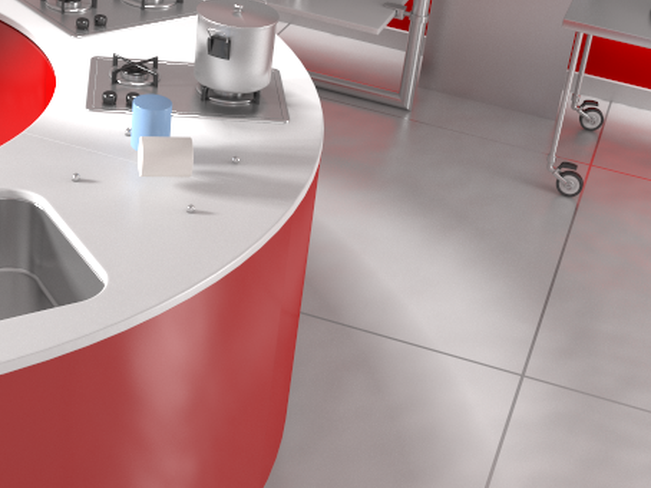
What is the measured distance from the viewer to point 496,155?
4892 mm

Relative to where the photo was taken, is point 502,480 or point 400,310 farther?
point 400,310

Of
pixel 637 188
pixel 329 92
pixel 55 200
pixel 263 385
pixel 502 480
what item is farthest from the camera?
pixel 329 92

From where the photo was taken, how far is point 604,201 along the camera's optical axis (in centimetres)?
467

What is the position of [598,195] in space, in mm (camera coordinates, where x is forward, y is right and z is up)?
(4703, 1020, 179)

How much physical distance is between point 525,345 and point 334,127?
4.83 feet

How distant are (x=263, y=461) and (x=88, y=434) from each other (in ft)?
2.52

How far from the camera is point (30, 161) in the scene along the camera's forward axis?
2594 millimetres

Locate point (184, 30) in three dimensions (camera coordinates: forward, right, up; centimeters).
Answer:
(328, -36, 55)

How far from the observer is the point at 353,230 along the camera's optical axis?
14.0 ft

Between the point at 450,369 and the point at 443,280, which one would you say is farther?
the point at 443,280

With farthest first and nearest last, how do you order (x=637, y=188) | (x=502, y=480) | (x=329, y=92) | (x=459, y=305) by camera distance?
(x=329, y=92), (x=637, y=188), (x=459, y=305), (x=502, y=480)

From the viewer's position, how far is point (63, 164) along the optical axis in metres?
2.60

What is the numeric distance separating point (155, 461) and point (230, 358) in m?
0.24

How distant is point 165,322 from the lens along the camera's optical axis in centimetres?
225

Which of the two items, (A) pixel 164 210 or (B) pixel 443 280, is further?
(B) pixel 443 280

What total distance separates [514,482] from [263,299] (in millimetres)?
1062

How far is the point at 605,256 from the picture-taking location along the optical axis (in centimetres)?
432

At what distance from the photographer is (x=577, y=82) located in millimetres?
5092

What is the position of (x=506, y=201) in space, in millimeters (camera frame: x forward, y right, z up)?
(4576, 657, 153)

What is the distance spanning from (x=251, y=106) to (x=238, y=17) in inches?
8.2

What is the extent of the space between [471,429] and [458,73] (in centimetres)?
222

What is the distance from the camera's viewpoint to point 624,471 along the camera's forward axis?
11.0ft
